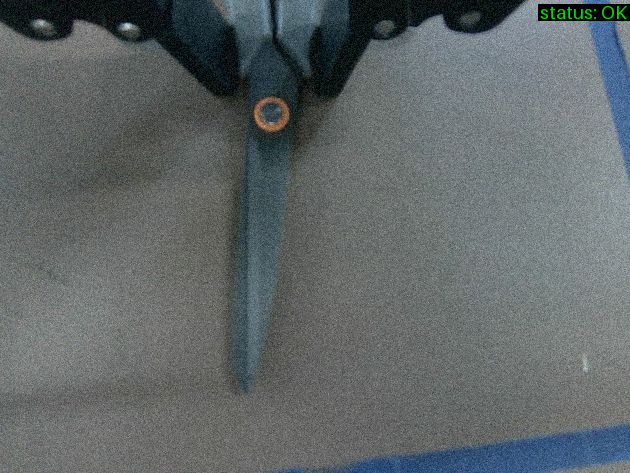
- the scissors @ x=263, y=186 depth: 13.9 cm.
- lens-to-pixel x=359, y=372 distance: 13.4 cm.
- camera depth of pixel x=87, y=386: 13.0 cm.
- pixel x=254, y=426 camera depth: 13.0 cm.
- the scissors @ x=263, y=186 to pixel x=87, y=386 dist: 7.7 cm.
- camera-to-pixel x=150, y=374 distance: 13.2 cm.
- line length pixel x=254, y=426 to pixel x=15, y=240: 9.1 cm.
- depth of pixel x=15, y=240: 13.7 cm.
